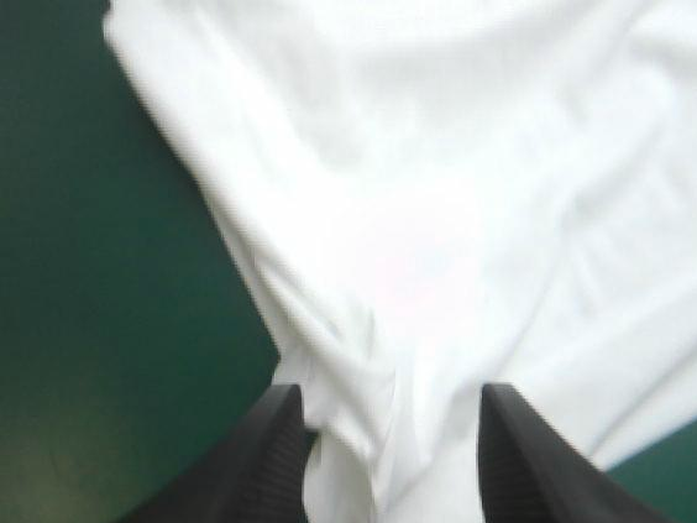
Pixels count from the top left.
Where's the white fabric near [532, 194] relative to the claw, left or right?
right
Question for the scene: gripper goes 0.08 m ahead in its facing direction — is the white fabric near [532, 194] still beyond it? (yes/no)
Yes.
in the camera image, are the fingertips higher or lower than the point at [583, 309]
Lower.
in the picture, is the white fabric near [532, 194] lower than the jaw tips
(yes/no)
No.
